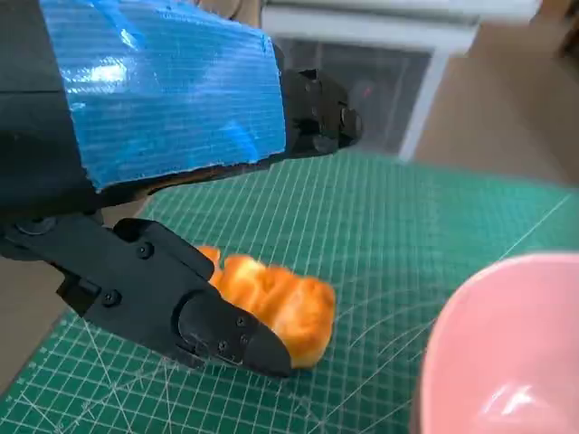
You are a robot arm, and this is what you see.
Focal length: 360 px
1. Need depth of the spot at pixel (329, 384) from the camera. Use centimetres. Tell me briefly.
It's 21.9 cm away.
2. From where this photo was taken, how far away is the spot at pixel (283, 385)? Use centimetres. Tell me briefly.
Estimated at 21.7 cm.
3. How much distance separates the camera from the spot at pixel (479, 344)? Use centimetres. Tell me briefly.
18.3 cm.
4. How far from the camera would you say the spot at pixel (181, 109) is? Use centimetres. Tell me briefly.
The depth is 6.4 cm.
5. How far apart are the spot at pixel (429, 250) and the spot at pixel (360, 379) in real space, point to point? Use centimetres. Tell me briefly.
approx 13.3 cm
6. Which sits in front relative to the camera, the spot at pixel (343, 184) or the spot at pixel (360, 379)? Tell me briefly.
It looks like the spot at pixel (360, 379) is nearer.
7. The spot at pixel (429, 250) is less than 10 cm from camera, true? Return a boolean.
False
